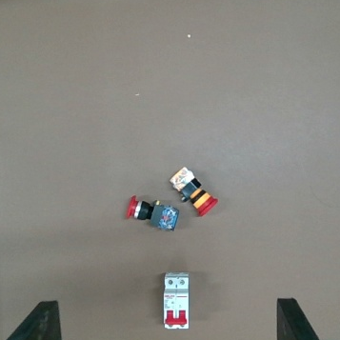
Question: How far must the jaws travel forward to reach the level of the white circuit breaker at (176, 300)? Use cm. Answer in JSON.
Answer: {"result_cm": 34.7}

